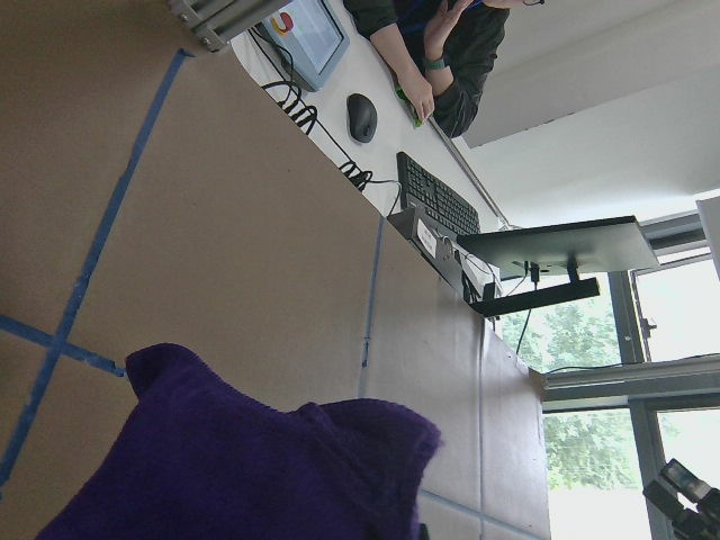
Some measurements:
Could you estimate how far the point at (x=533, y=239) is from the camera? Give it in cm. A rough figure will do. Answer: 99
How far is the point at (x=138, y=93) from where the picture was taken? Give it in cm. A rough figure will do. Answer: 51
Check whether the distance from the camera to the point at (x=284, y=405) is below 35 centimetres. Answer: no
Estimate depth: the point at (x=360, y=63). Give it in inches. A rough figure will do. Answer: 45
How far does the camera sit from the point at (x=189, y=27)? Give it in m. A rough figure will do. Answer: 0.57
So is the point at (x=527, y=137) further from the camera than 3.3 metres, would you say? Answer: no
